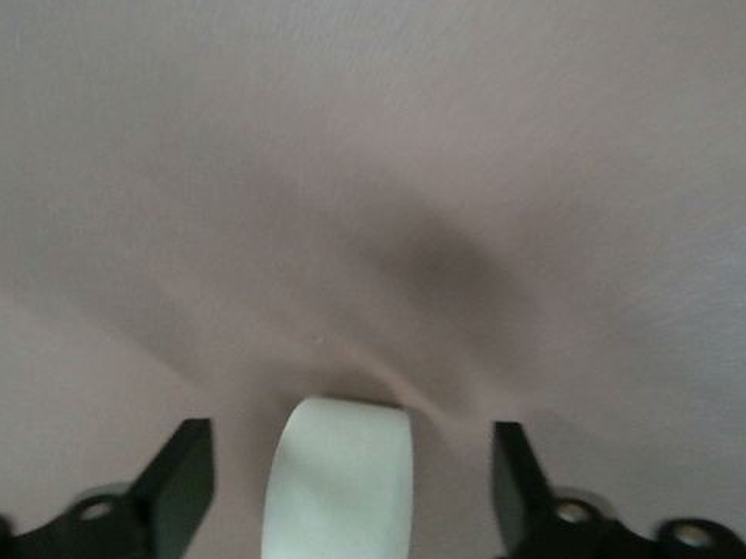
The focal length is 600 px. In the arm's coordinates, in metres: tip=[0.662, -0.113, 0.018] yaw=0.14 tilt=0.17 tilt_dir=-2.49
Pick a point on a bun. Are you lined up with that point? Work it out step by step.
Bun: pixel (341, 502)
Spot straight below the gripper: (350, 467)
Offset right in the picture ≈ 0.001 m
Offset up in the picture ≈ 0.002 m
Picture right, in the arm's axes = (cos(yaw), sin(yaw)) = (cos(0.14), sin(0.14)) = (0.990, 0.140)
Picture up, in the arm's axes = (-sin(yaw), cos(yaw)) = (-0.140, 0.990)
Move = offset right × picture right + offset up × picture up = 0.001 × (0.990, 0.140) + 0.002 × (-0.140, 0.990) = (0.001, 0.002) m
Goal = tip + move = (0.662, -0.113) + (0.001, 0.002) = (0.663, -0.111) m
Distance to move = √(0.001² + 0.002²) = 0.002 m
Lined up (within 0.02 m)? 0.002 < 0.02, so yes
